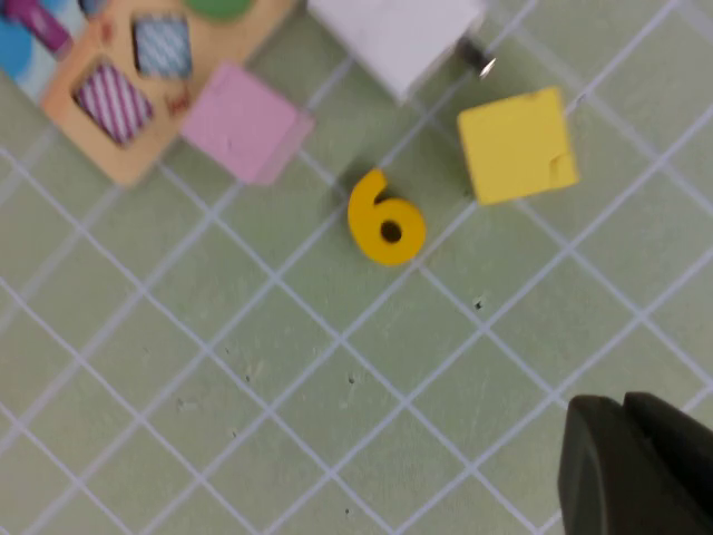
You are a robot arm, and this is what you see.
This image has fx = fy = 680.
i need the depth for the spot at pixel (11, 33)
About 30.8 cm
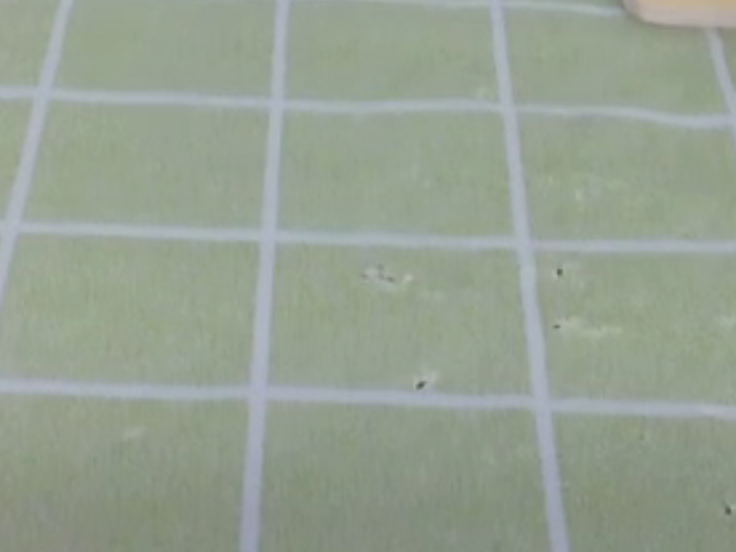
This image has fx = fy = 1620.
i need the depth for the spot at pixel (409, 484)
About 26.2 cm
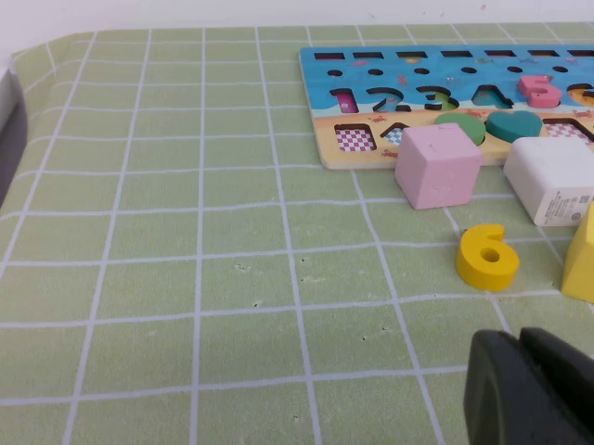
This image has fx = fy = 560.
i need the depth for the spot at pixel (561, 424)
About 7.9 cm
